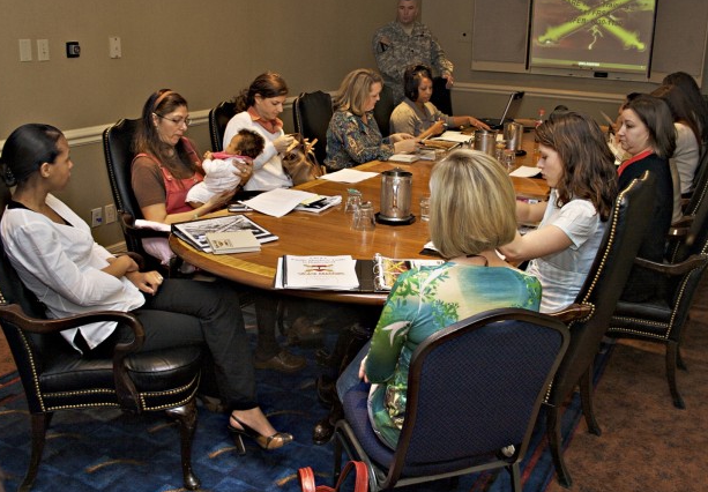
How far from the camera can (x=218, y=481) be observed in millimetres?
2573

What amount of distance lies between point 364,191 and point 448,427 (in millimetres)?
1844

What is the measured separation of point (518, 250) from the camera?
2.48 m

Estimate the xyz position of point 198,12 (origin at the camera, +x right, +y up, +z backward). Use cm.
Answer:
(-95, 142, -502)

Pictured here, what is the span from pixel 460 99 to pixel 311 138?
12.0ft

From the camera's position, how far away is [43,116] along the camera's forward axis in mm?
4194

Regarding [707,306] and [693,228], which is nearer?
[693,228]

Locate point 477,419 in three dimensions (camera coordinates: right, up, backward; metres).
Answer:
(0.28, -0.39, -1.86)

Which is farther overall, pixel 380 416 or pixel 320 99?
pixel 320 99

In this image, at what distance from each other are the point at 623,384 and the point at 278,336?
1461 millimetres

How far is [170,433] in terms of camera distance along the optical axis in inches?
112

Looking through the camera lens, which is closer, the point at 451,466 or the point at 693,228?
the point at 451,466

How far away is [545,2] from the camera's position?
742 centimetres

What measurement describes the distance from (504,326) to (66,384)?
136 cm

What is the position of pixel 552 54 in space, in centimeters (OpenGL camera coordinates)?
(181, 174, -751)

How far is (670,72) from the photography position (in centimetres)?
704

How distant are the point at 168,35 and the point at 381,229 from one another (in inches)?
98.7

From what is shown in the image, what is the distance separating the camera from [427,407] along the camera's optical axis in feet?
5.88

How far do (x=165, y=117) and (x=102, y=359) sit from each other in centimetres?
121

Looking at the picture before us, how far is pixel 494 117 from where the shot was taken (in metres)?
7.80

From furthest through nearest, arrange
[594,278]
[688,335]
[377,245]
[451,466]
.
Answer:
[688,335] → [377,245] → [594,278] → [451,466]

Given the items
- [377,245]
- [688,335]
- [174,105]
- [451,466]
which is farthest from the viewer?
[688,335]

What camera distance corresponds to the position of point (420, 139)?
4.75 m
